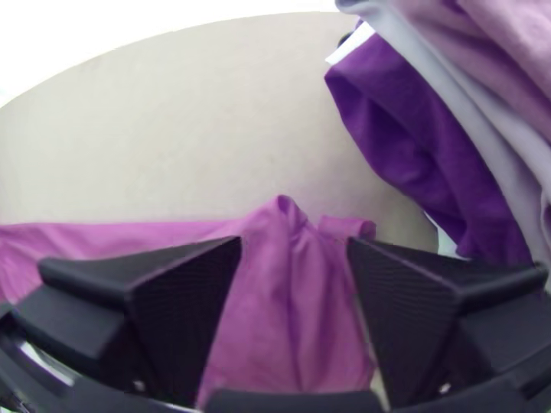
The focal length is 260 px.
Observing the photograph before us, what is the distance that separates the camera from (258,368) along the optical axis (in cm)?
16.4

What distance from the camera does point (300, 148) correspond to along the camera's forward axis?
0.20 meters

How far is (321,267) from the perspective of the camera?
15.8 centimetres

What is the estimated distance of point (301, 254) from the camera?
0.16 metres

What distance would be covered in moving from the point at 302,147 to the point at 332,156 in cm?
2.4

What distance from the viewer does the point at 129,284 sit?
44mm

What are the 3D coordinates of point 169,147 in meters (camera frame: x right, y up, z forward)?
(-0.092, 0.048, 0.210)

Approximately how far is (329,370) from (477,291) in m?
0.16

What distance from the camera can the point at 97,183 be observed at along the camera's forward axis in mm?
221

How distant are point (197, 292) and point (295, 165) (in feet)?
0.46

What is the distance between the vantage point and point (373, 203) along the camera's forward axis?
189 mm

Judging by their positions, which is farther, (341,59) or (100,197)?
(100,197)

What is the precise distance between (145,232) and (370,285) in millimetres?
184

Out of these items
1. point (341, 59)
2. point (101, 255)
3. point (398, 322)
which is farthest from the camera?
point (101, 255)

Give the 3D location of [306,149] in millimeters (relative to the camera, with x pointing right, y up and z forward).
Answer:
(23, 43, 196)

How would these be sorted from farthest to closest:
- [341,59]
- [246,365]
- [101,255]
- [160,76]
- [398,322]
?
[160,76] → [101,255] → [246,365] → [341,59] → [398,322]

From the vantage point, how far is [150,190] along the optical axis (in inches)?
8.35

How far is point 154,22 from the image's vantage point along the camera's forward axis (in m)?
0.22

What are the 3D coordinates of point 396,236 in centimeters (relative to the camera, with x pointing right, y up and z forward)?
(9.2, -2.5, 18.7)

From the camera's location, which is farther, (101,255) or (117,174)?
(117,174)

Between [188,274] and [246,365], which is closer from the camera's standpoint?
[188,274]

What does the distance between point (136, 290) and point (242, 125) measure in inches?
7.00

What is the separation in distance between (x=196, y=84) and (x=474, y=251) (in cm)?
23.9
